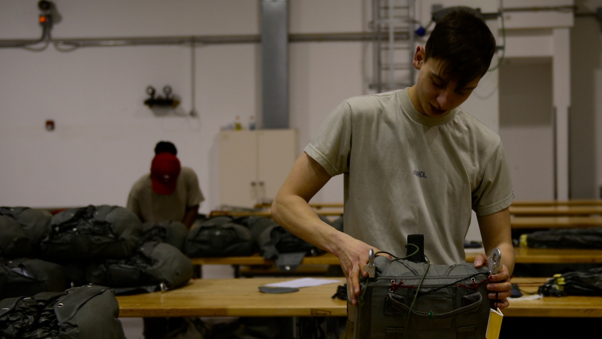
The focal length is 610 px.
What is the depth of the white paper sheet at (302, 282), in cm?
310.4
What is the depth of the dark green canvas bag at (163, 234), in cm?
411.3
